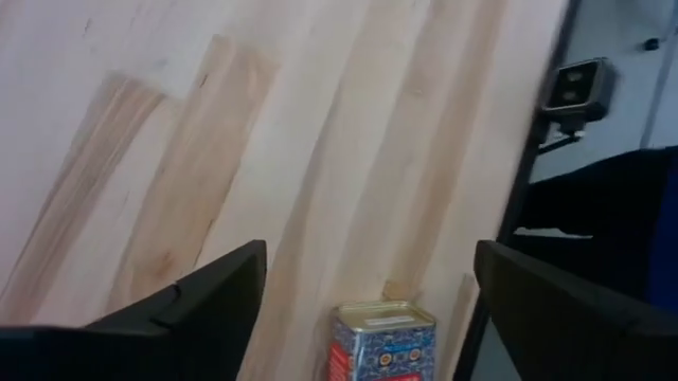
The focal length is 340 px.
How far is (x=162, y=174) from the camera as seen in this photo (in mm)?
204

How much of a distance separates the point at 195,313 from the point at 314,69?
206 millimetres

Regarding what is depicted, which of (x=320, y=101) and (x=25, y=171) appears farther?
(x=320, y=101)

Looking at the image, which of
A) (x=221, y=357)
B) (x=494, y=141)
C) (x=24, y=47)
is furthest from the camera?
(x=494, y=141)

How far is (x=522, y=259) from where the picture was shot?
0.291 feet

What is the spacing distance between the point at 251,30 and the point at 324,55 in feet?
0.168

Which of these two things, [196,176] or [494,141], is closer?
[196,176]

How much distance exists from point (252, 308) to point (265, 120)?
0.157m

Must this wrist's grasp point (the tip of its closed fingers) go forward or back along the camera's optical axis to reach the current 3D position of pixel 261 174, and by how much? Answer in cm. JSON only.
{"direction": "forward", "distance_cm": 11.8}

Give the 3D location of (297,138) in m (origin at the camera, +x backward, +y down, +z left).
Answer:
(-0.236, -0.038, 0.031)

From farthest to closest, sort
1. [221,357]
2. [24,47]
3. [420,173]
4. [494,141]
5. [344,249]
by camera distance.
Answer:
[494,141], [420,173], [344,249], [24,47], [221,357]

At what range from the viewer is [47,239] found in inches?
7.23

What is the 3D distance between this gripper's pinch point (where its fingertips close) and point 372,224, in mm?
152

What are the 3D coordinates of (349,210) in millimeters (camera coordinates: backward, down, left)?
(-253, 12, -5)

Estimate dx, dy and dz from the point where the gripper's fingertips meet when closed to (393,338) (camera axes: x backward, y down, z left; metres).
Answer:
(-0.108, 0.073, -0.023)

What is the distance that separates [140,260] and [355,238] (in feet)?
0.460

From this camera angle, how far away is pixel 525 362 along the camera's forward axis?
0.083 m

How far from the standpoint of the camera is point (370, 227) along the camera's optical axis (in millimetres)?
260

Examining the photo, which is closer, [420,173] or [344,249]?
[344,249]

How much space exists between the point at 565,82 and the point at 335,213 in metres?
0.238

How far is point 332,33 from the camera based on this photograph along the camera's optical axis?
0.243m

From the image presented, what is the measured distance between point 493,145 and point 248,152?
0.213m

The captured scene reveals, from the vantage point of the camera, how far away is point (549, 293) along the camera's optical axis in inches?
2.92

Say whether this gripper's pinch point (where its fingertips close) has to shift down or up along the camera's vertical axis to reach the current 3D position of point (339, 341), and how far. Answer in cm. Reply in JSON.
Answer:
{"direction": "down", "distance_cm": 8.0}

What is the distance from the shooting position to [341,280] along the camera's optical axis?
0.828 feet

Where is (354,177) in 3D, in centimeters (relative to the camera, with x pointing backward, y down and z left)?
(-25.3, -1.2, -0.9)

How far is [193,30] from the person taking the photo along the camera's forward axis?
8.20 inches
